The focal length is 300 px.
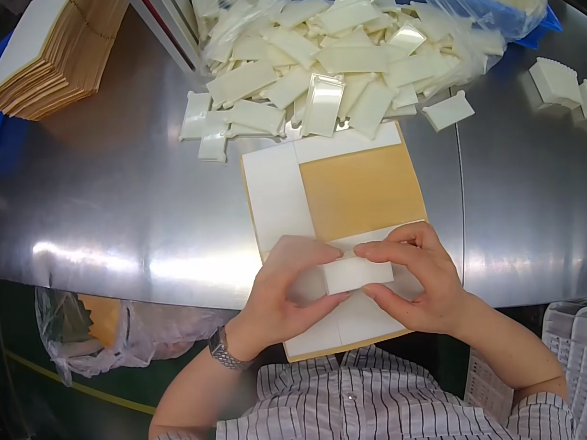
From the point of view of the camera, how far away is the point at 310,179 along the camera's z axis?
0.371m

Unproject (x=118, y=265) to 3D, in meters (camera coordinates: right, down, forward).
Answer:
(-0.262, 0.062, 0.383)

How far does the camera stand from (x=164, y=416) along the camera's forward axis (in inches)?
11.95

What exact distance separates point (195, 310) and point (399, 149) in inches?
26.79

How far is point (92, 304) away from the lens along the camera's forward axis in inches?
35.44

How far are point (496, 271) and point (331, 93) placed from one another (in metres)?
0.326

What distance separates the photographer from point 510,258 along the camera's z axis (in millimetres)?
331

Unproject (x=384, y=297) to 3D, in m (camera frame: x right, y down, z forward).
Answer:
(0.089, 0.076, 0.276)

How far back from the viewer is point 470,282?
0.336m

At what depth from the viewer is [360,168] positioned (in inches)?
14.34

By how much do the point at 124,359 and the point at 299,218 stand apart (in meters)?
0.585

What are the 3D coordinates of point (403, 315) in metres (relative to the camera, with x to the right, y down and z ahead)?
(0.109, 0.093, 0.267)

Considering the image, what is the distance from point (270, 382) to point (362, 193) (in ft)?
1.089

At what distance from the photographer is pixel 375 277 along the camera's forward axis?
292 millimetres

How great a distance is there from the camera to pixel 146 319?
626mm

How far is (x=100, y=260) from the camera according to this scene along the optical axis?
38.8 centimetres
